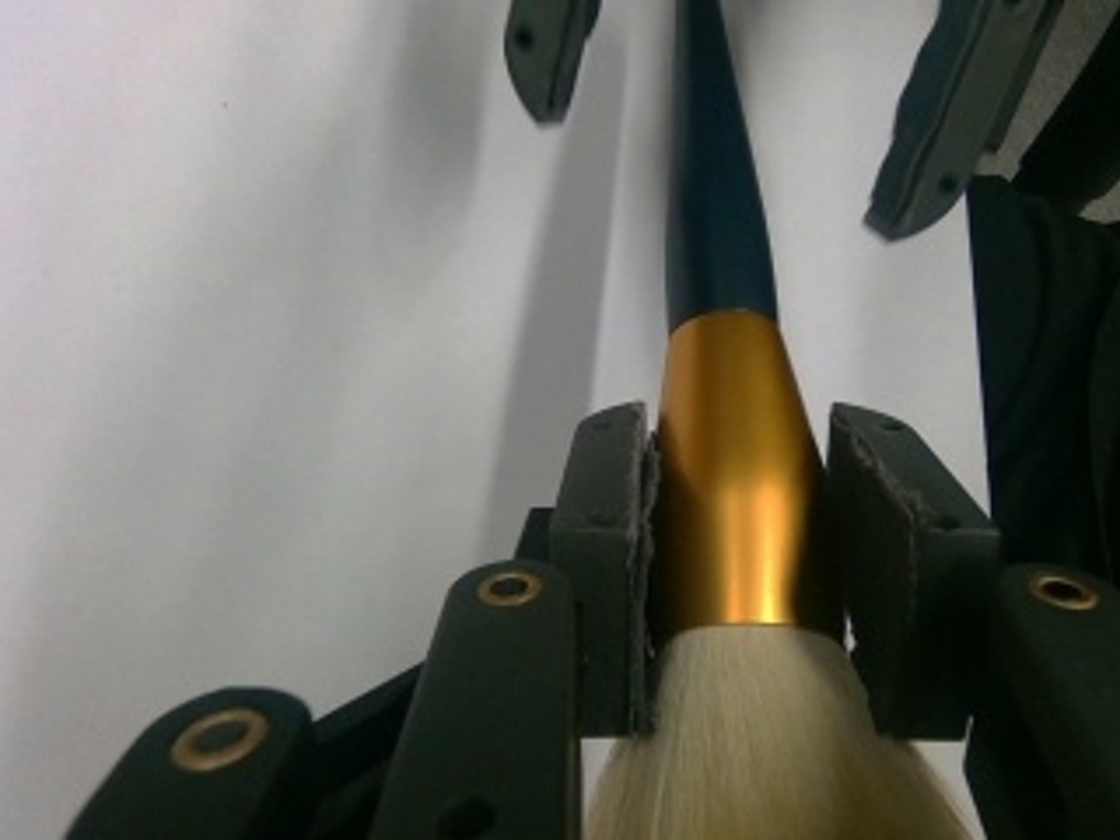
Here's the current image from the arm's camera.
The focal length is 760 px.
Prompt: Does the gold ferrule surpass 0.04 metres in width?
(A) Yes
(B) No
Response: B

